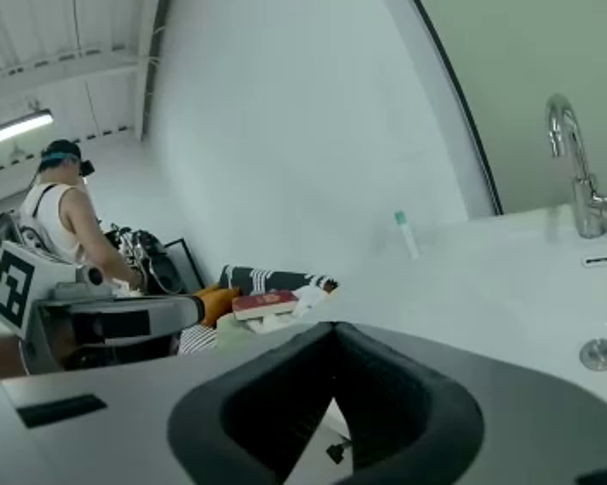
**The surface at (545, 147) nearer to the lens than the surface at (306, 284)?**
Yep.

**depth from camera for the surface at (159, 54)
Reply in plain English.**
183.5 cm, roughly.

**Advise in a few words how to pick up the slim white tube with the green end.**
Grip it gently around the middle.

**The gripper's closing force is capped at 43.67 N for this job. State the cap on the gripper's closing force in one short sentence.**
The closing force is capped at 43.67 N.

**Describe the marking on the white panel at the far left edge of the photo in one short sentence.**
It has a black and white square pattern, like a printed tracking marker.

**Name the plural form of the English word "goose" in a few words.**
The plural is "geese".

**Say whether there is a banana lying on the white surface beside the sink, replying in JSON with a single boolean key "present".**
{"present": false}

**Are the camera and the surface at (131, 121) more than 500 cm apart?**
Nope.

**Say whether the tap @ (578, 174) sits closer to the lens than the surface at (363, 57) does.**
Yep.

